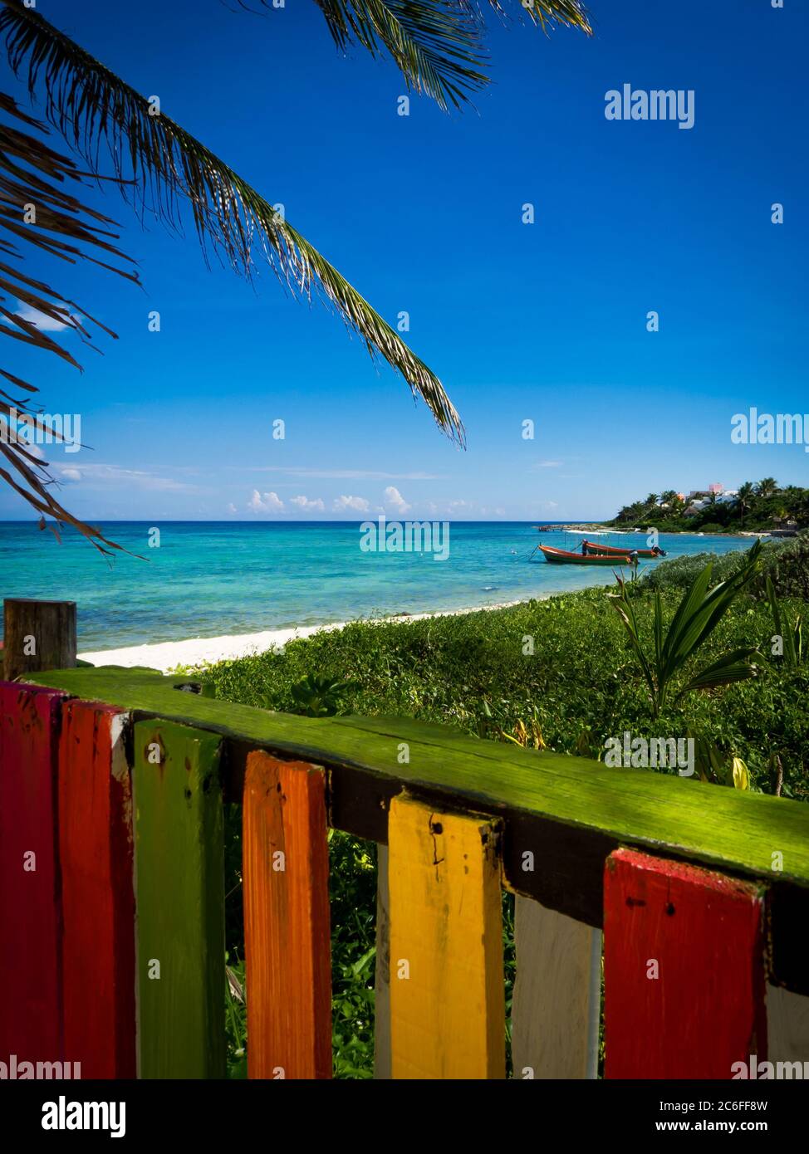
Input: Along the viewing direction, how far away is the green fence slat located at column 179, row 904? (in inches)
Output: Approx. 36.3 in
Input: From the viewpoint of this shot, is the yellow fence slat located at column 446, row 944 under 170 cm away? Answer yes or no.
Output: Yes
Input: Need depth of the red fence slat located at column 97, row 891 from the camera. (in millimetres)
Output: Approx. 965 mm
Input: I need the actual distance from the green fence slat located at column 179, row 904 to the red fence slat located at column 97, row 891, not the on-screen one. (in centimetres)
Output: Approx. 11.3 cm
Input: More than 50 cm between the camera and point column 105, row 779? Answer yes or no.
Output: Yes
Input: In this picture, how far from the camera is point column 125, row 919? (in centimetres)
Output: Approx. 95.8 cm
